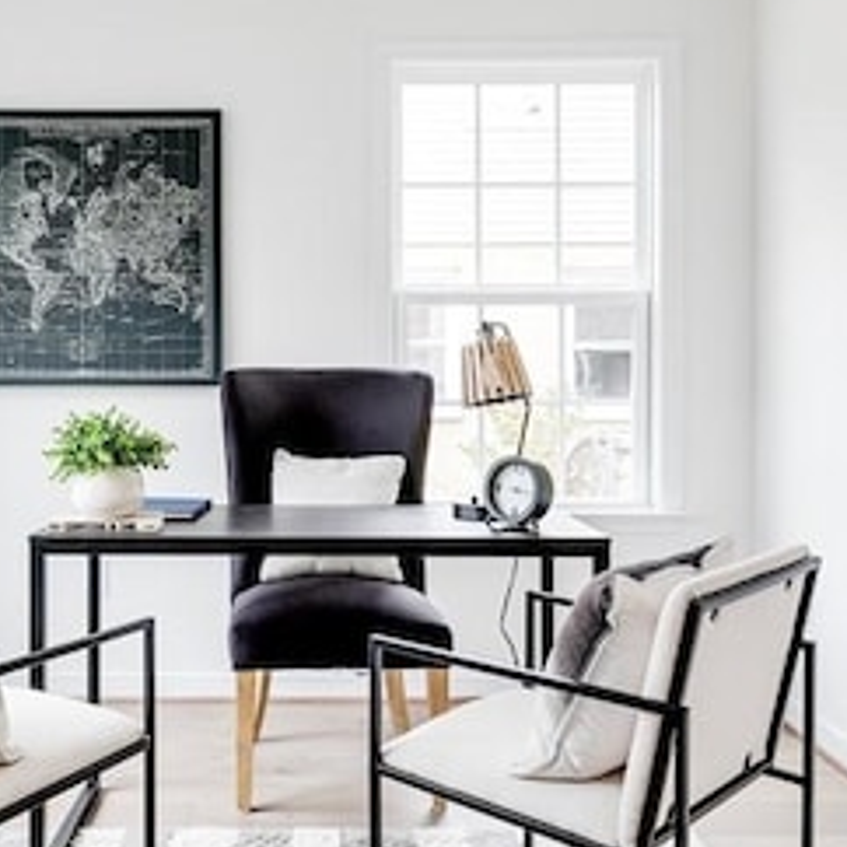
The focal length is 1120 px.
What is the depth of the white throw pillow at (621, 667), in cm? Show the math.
Edge pixels: (644, 574), (566, 781)
Real size ~ 33.2 cm
Size in the image = sqrt((644 - 566)**2 + (781 - 574)**2) = 221 px
Distance from the camera = focal length * real size / size in the image = 1120 * 33.2 / 221 = 168.3 cm
